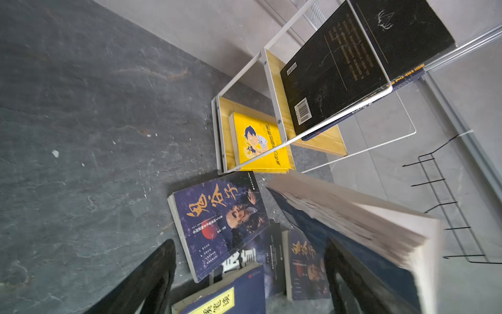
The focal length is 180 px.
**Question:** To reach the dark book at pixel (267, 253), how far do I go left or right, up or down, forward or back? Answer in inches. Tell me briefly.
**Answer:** 1.6in right, 12.5in down and 8.5in forward, gripper frame.

